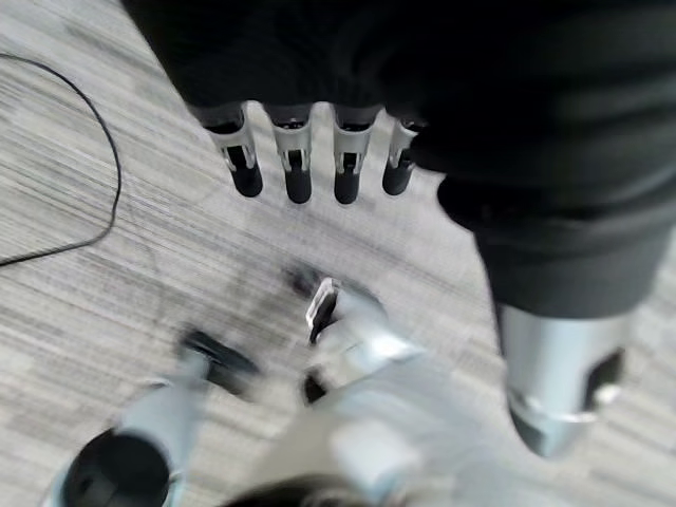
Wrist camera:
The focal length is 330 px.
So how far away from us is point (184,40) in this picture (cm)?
6.5 centimetres

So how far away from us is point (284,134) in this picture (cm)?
14.7 centimetres

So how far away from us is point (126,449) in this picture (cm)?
32.8 centimetres

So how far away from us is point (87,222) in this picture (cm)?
59.9 centimetres

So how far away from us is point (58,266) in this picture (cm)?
61.3 centimetres

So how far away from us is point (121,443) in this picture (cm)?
33.1 centimetres

